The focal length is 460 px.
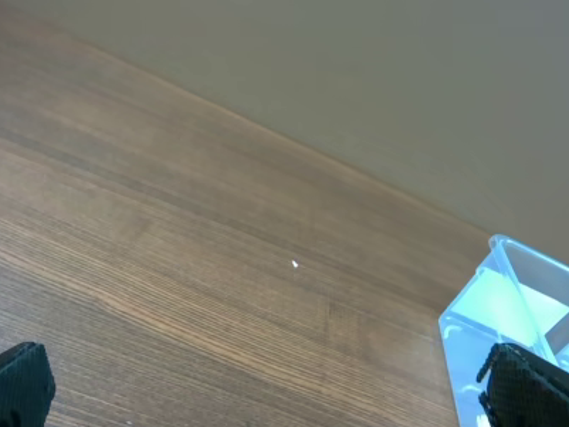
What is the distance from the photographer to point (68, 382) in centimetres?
24.3

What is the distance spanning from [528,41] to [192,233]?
0.44 metres

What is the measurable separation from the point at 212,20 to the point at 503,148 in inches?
15.88

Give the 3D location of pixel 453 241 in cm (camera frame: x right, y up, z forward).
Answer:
(21.5, -3.6, 59.4)

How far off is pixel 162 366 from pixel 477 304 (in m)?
0.27

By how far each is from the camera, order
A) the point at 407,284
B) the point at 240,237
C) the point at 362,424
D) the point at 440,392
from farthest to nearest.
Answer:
the point at 407,284 → the point at 240,237 → the point at 440,392 → the point at 362,424

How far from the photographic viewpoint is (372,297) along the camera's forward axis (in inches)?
16.68

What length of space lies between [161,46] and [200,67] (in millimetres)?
57

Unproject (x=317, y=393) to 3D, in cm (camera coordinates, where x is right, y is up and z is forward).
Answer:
(2.1, -12.0, 31.1)

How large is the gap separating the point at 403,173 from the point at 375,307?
0.895ft

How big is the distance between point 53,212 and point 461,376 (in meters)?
0.34

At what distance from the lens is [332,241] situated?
469mm

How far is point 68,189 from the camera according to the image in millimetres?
359

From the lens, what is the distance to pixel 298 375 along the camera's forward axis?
0.32 meters

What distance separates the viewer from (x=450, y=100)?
1.887ft

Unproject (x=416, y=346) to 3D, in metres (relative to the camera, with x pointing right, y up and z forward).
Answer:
(0.111, -0.113, 0.395)

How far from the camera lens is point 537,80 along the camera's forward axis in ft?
1.80

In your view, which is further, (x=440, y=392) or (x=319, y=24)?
(x=319, y=24)

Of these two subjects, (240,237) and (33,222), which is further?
(240,237)

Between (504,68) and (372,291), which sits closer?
(372,291)

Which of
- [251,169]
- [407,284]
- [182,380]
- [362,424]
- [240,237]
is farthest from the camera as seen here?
[251,169]

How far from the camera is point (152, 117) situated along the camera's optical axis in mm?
510

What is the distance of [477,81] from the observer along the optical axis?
55.9cm
